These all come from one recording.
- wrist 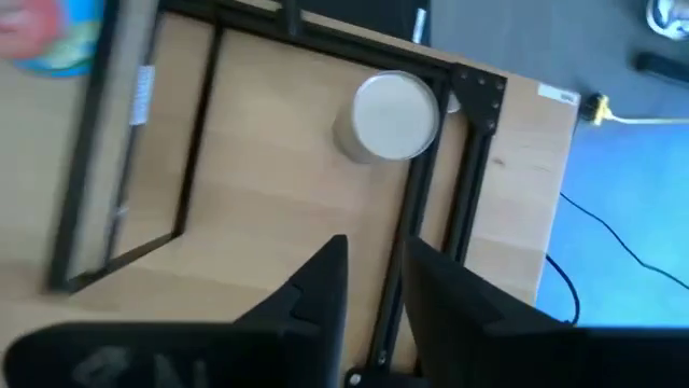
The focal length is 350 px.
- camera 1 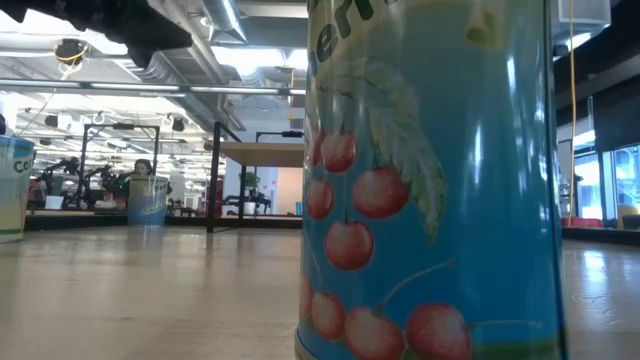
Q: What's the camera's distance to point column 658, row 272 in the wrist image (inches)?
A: about 44.5 in
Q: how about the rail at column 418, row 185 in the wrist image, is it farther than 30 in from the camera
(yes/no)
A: no
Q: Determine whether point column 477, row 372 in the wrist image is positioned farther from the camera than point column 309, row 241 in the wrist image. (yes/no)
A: no
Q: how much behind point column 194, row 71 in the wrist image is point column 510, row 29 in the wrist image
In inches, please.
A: about 26.4 in
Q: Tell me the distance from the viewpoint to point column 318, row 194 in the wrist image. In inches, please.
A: about 14.0 in
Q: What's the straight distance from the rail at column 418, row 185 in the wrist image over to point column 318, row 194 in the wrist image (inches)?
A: about 4.1 in
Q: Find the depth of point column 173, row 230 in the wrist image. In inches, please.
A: about 13.2 in
